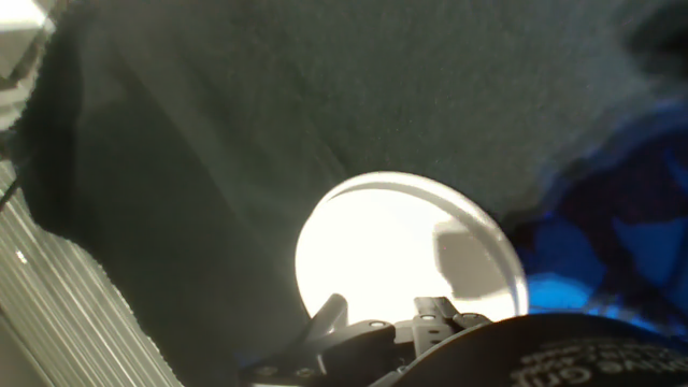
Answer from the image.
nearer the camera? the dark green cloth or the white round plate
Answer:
The white round plate is in front.
